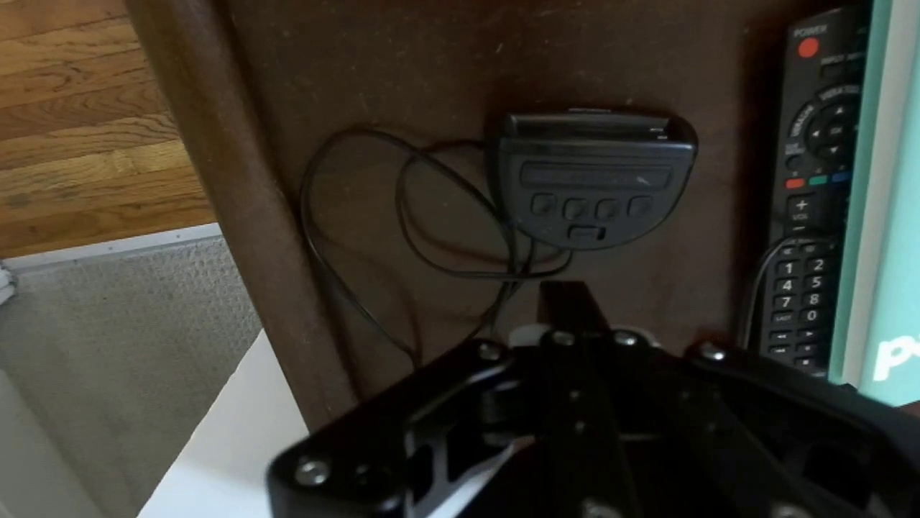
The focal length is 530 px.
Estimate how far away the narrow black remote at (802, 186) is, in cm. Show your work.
Physical size ≈ 3.6 cm
Opposite edges: (773, 183), (849, 192)
Size in pixels = sqrt((849 - 773)^2 + (192 - 183)^2) = 77 px
Distance = focal length * physical size / size in pixels = 530 * 3.6 / 77 = 24.8 cm
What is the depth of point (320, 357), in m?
0.326
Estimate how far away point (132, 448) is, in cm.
133.7
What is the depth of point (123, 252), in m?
1.083
